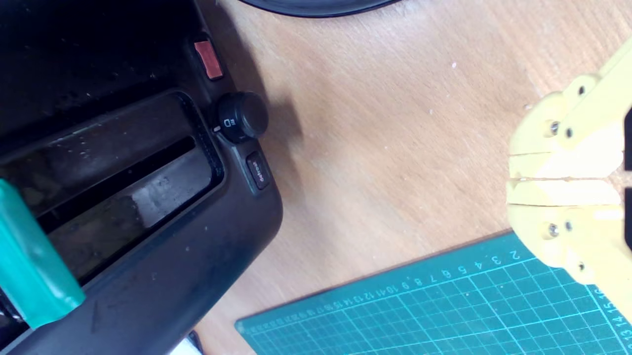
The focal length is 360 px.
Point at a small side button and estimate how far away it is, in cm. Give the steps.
Pixel: (257, 168)
Endpoints: (251, 154), (265, 186)
Apparent size = sqrt((265 - 251)^2 + (186 - 154)^2) = 35 px
Physical size: about 2.9 cm
Distance from the camera = focal length * physical size / apparent size = 360 * 2.9 / 35 = 29.8 cm
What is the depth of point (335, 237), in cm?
36.7
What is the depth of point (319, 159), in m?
0.334
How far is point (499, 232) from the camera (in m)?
0.284
